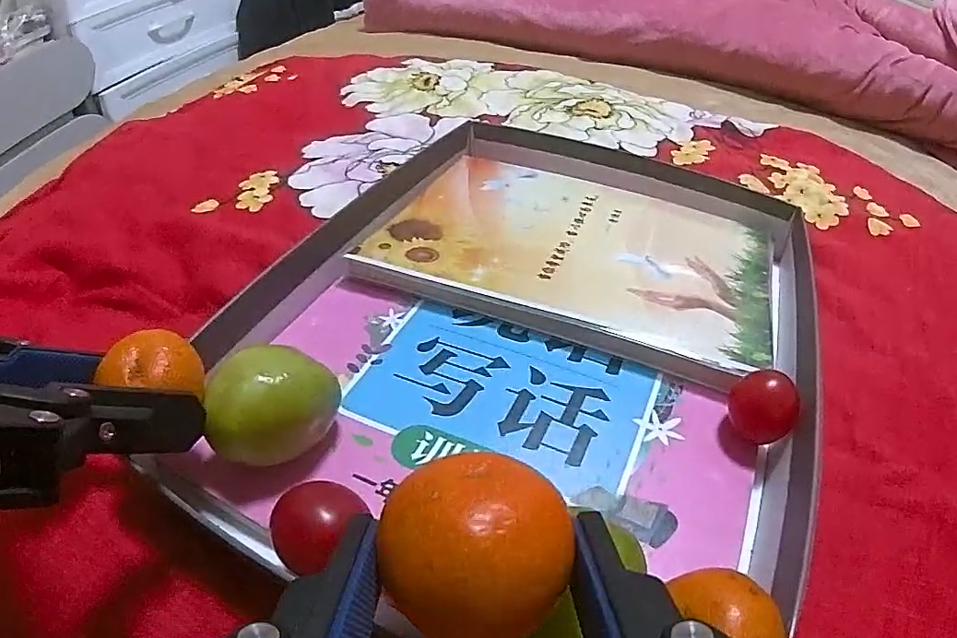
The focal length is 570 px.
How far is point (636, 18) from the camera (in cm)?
56.7
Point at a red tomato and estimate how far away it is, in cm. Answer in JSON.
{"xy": [763, 405], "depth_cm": 19.5}
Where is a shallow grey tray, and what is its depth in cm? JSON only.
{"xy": [785, 501], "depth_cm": 17.6}
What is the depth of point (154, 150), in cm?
39.3
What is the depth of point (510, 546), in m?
0.098
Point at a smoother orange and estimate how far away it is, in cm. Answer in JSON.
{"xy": [472, 534], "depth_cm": 9.8}
